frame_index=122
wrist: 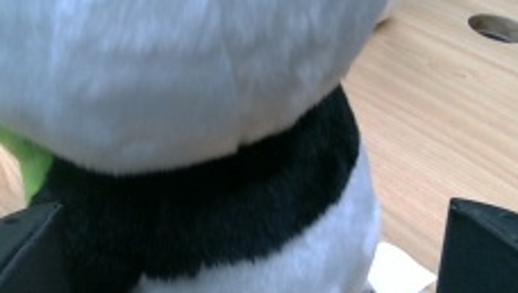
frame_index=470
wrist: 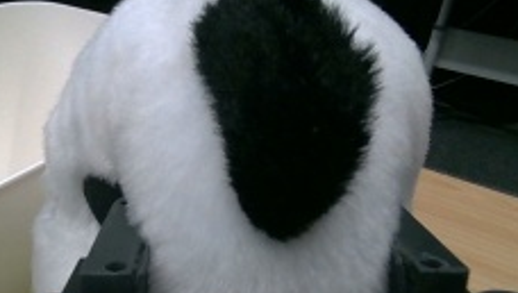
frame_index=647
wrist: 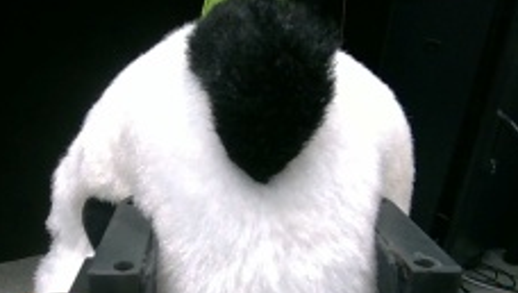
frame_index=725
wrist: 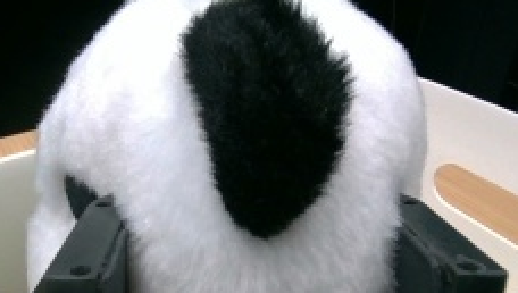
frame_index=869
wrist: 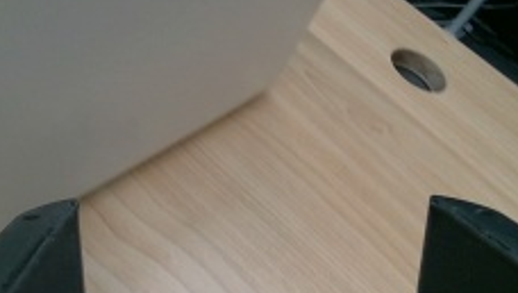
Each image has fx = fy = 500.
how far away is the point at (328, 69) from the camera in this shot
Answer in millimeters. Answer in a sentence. From the viewpoint of this photo, the point at (328, 69) is 362 mm away.
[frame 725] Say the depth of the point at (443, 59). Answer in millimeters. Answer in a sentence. From the lens, the point at (443, 59) is about 1635 mm away.
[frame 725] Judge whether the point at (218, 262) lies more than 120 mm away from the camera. no
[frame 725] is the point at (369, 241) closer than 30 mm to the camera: no
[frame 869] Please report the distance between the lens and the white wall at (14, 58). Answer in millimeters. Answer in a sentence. The estimated depth of the white wall at (14, 58) from the camera is 125 mm.
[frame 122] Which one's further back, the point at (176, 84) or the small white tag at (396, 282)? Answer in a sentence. As for the point at (176, 84) and the small white tag at (396, 282), the farther away is the small white tag at (396, 282).
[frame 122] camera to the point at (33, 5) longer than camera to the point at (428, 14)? no
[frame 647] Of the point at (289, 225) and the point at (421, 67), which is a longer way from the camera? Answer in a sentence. From the camera's viewpoint, the farther of the point at (289, 225) and the point at (421, 67) is the point at (421, 67).
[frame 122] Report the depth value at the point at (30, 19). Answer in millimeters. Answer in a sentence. From where the picture was taken, the point at (30, 19) is about 83 mm away.
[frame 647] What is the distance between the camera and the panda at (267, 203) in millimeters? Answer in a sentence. Along the camera's viewing axis, the panda at (267, 203) is 80 mm out.
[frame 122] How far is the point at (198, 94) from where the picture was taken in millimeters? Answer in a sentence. The image puts the point at (198, 94) at a depth of 88 mm.
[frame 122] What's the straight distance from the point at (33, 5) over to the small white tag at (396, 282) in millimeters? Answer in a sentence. The distance of the point at (33, 5) from the small white tag at (396, 282) is about 197 mm.
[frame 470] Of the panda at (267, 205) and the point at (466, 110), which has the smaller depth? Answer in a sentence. Looking at the panda at (267, 205) and the point at (466, 110), the camera sits closer to the panda at (267, 205).
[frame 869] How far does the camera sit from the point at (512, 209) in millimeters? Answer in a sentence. Relative to the camera, the point at (512, 209) sits at a depth of 335 mm.
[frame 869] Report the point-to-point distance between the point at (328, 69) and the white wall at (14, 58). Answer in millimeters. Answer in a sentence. The vector from the point at (328, 69) to the white wall at (14, 58) has a length of 264 mm.
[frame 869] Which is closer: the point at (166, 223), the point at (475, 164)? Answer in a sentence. When the point at (166, 223) and the point at (475, 164) are compared by distance to the camera, the closer is the point at (166, 223).
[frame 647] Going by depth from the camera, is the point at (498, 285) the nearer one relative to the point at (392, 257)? no
